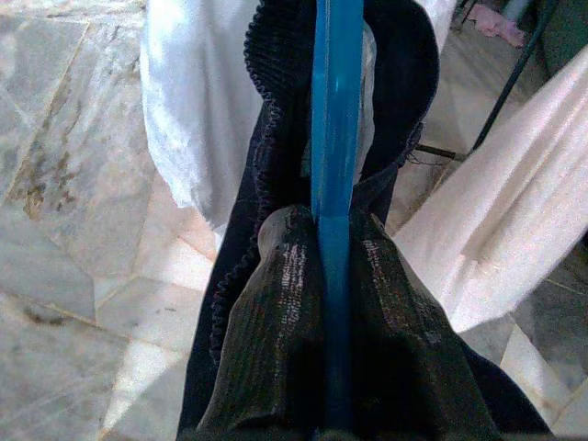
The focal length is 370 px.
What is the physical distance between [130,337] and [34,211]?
1.241ft

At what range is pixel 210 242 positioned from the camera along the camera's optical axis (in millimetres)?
867

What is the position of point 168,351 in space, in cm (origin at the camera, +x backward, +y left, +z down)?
(-73.8, 24.6, 26.6)

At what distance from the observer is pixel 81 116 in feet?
3.283

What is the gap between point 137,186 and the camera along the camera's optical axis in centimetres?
91.2

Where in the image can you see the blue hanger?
[333, 138]

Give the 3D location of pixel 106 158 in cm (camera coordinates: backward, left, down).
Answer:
(-94.2, 47.1, -14.6)

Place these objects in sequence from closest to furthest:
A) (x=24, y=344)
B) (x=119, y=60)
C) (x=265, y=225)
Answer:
(x=265, y=225)
(x=24, y=344)
(x=119, y=60)

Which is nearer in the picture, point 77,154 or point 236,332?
point 236,332

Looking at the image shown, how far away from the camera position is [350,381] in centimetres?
6.8

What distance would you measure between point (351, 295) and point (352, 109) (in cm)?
3.8

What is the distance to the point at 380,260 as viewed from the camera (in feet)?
0.230

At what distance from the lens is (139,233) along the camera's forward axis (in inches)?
33.55

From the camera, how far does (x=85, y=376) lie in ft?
2.287

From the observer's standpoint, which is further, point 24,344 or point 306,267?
point 24,344

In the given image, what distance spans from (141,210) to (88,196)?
12.9cm

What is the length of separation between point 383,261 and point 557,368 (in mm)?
1001

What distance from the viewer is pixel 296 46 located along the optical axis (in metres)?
0.121
